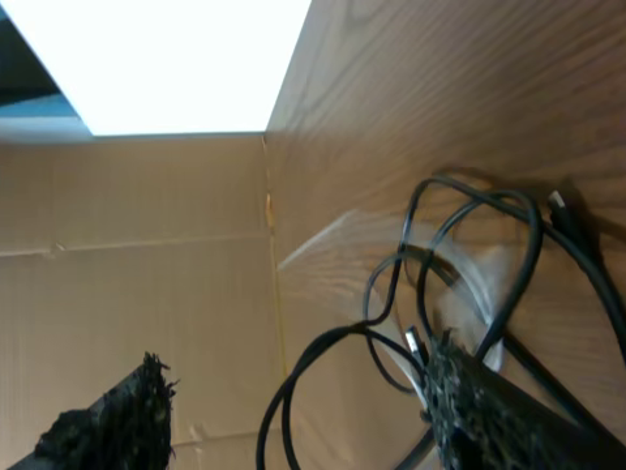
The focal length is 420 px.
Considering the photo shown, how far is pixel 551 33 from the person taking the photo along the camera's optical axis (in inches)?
6.99

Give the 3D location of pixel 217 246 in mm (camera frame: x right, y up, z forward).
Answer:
(-192, -22, 833)

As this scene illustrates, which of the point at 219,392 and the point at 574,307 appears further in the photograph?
the point at 219,392

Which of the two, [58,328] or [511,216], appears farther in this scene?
[58,328]

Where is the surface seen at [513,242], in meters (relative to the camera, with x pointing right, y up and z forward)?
(0.094, -0.003, 0.207)

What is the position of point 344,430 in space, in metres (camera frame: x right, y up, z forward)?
(0.035, -0.220, 0.481)

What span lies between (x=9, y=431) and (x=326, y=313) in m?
0.628

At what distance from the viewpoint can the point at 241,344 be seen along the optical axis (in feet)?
2.684

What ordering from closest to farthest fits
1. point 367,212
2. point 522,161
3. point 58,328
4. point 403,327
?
point 522,161 → point 403,327 → point 367,212 → point 58,328

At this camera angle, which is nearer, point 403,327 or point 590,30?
point 590,30

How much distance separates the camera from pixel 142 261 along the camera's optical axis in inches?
31.26

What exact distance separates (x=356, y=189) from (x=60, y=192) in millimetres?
646

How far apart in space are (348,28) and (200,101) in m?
0.405

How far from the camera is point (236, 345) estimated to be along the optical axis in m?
0.815

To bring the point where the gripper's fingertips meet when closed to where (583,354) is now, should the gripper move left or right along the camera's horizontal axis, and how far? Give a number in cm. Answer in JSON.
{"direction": "right", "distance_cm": 11.3}

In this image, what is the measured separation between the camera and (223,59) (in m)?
0.599

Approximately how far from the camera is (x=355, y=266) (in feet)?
1.364

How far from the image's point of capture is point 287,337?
793 mm

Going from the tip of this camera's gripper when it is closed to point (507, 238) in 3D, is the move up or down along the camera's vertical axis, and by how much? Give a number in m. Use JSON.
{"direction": "up", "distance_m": 0.033}

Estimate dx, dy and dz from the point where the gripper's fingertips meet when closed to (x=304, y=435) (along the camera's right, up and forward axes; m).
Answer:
(-0.007, -0.294, 0.601)

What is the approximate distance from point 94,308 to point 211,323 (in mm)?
220

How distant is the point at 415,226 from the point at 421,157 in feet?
0.154

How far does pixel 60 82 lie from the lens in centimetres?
61.5

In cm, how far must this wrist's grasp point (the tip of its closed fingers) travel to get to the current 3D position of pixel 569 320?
14.0

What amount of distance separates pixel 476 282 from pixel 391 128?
0.454 feet

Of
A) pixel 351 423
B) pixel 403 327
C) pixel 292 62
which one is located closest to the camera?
pixel 403 327

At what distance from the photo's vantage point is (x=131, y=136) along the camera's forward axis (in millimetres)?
818
